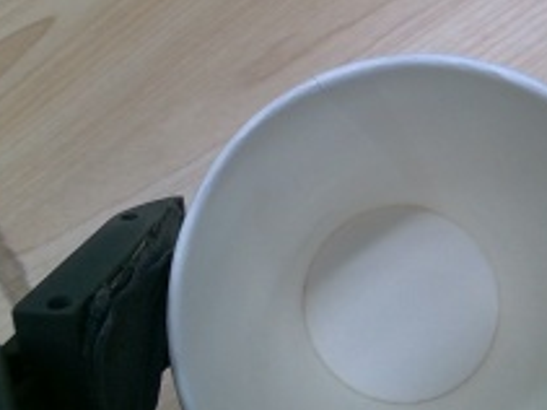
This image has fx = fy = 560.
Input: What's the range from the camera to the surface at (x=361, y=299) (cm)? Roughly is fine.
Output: It's roughly 15 cm from the lens.
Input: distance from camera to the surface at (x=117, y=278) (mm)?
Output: 77 mm from the camera.
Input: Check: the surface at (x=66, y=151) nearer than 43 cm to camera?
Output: yes
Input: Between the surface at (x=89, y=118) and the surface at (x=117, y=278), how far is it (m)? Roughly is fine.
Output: I'd say 0.11 m.
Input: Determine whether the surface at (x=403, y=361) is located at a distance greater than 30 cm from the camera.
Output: no
